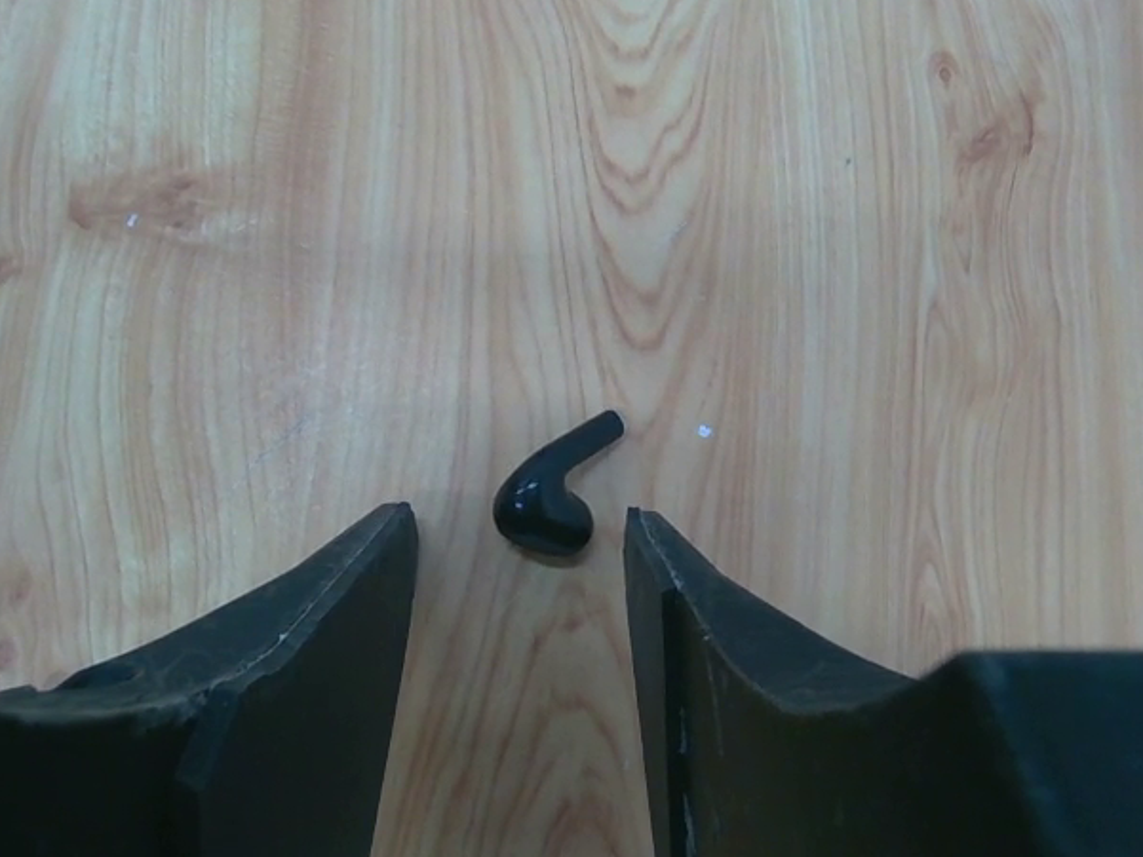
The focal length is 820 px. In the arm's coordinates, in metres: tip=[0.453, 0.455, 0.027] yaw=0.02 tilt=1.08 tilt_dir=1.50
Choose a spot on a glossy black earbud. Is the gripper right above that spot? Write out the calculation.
Glossy black earbud: pixel (542, 515)
Spot straight below the gripper: (513, 534)
Offset right in the picture ≈ 0.005 m
Offset up in the picture ≈ 0.003 m
Picture right, in the arm's axes = (cos(yaw), sin(yaw)) = (cos(0.02), sin(0.02)) = (1.000, 0.020)
Picture up, in the arm's axes = (-sin(yaw), cos(yaw)) = (-0.020, 1.000)
Move = offset right · picture right + offset up · picture up = 0.005 · (1.000, 0.020) + 0.003 · (-0.020, 1.000) = (0.005, 0.003) m
Target = tip + move = (0.453, 0.455) + (0.005, 0.003) = (0.458, 0.458) m
Length of the move = √(0.005² + 0.003²) = 0.006 m
Lined up (within 0.02 m)? 0.006 < 0.02, so yes
